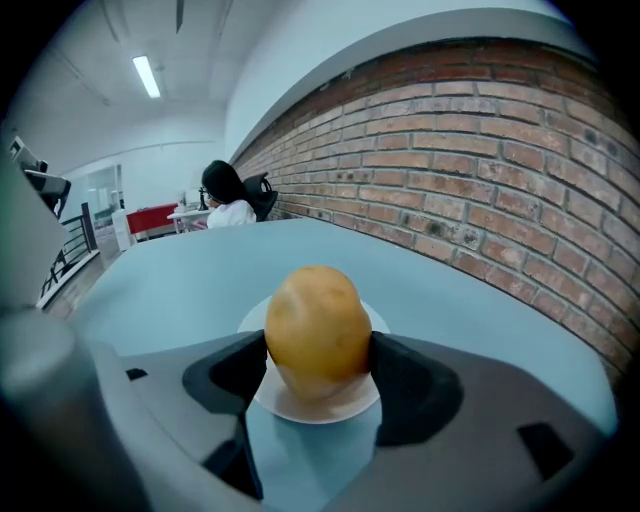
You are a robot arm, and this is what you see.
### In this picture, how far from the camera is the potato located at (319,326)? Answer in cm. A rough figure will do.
Somewhere near 7 centimetres.

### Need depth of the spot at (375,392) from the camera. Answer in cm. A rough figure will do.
Around 9 centimetres.

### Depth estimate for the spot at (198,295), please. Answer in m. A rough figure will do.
The depth is 0.19 metres.

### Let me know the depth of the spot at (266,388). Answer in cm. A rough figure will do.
Maybe 9 centimetres.

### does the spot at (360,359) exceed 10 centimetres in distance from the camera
nope

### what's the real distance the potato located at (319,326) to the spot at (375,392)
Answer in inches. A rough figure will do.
~3 inches

